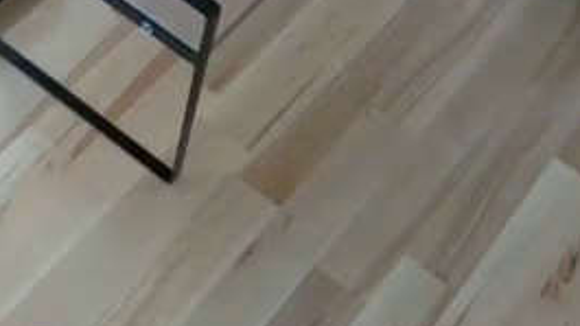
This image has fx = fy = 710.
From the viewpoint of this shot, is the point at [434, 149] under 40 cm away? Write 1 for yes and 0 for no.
0
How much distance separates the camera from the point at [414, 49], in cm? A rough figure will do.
I'd estimate 61 cm.
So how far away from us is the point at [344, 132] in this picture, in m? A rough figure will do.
0.56 m, roughly.
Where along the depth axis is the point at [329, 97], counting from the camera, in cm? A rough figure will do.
Around 57 cm.
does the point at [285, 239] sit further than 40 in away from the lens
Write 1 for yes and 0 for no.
0
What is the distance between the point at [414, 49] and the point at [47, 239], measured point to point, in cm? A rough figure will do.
Roughly 33 cm.
